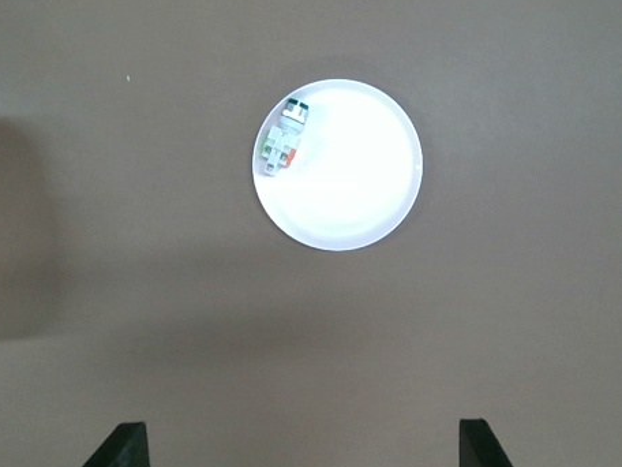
**I'm trying to aim at the plate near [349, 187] — tell me the sideways and up/down shift.**
2.7 centimetres to the right, 6.6 centimetres up

**How far must the jaws travel forward to reach the level of the plate?**
43.9 centimetres

